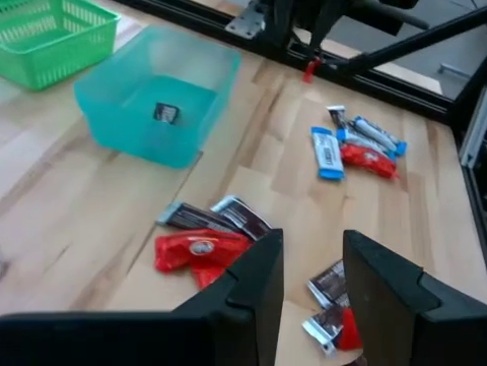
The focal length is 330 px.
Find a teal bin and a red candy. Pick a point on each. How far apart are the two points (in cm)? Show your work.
Teal bin: at (152, 96), depth ≈ 43.1 cm
Red candy: at (361, 157), depth ≈ 44.0 cm
Offset across the image ≈ 28.8 cm
Depth offset = 44.0 - 43.1 = 0.9 cm
Total distance = sqrt(offset across the image^2 + depth offset^2) = sqrt(28.8^2 + 0.9^2) = 28.8 cm
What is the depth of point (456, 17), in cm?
49.5
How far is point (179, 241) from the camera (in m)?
0.280
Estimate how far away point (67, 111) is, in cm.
37.3
